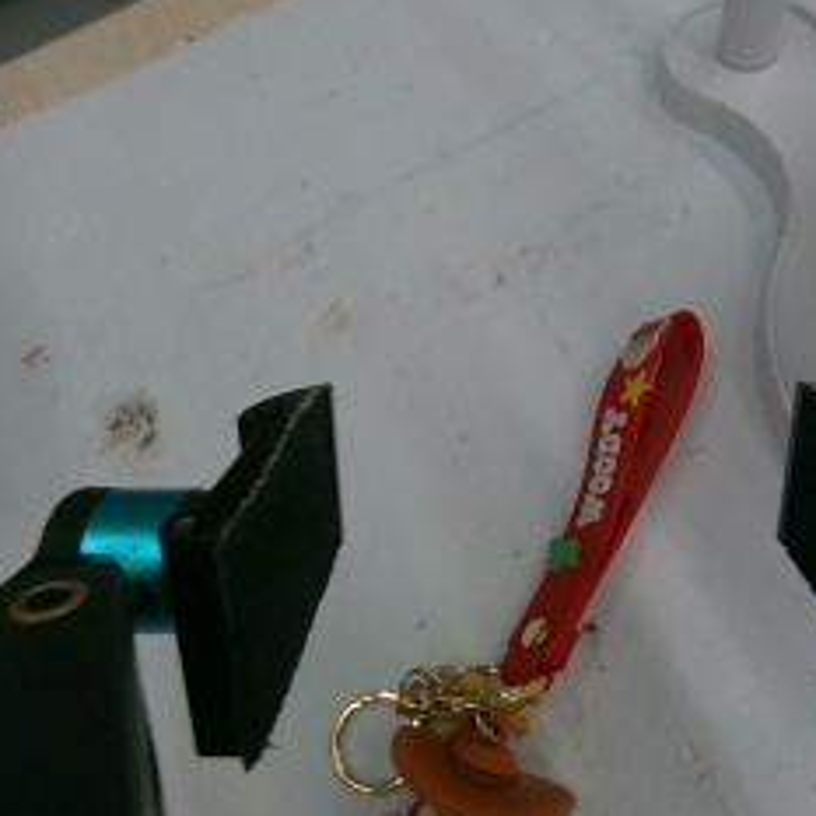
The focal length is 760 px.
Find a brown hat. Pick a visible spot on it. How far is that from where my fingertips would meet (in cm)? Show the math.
Where the fingertips would meet: at (542, 453), depth ≈ 11.2 cm
Brown hat: at (460, 772), depth ≈ 15.4 cm
Forward = object depth - fingertip depth = 15.4 - 11.2 = 4.2 cm
Right of the fingertips ≈ -1.3 cm
Down from the fingertips ≈ 6.7 cm
Total distance = sqrt(forward^2 + right^2 + down^2) = sqrt(4.2^2 + (-1.3)^2 + 6.7^2) = 8.0 cm
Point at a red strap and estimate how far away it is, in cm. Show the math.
Location: (656, 372)
Edges: (532, 682), (680, 311)
Size in pixels = sqrt((680 - 532)^2 + (682 - 311)^2) = 399 px
True size ≈ 10.4 cm
Distance = focal length * true size / size in pixels = 760 * 10.4 / 399 = 19.8 cm
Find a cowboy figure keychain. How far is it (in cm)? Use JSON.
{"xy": [460, 705], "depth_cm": 17.0}
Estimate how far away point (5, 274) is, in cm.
28.4
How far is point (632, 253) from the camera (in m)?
0.244
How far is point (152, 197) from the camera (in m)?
0.292
